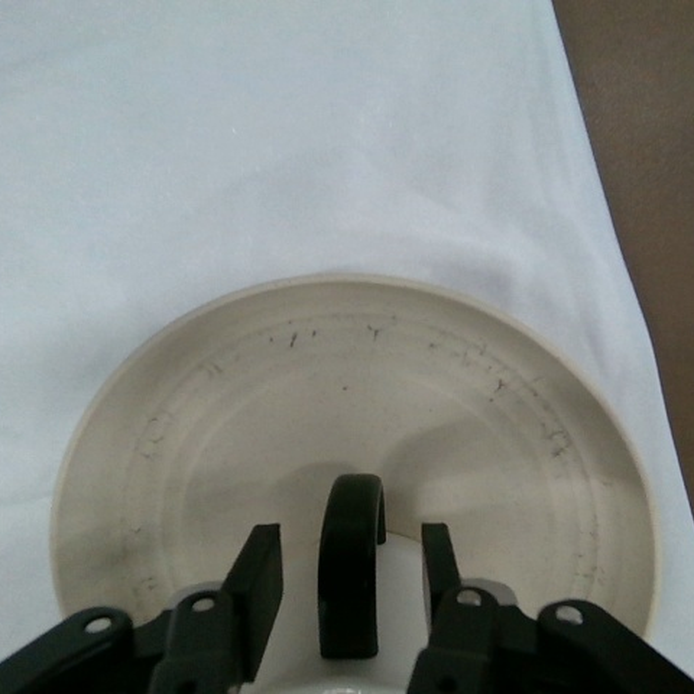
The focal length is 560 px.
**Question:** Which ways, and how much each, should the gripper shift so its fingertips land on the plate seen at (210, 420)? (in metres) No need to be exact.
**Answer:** About 0.06 metres left, 0.02 metres up and 0.06 metres forward.

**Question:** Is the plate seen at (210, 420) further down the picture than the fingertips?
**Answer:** No.

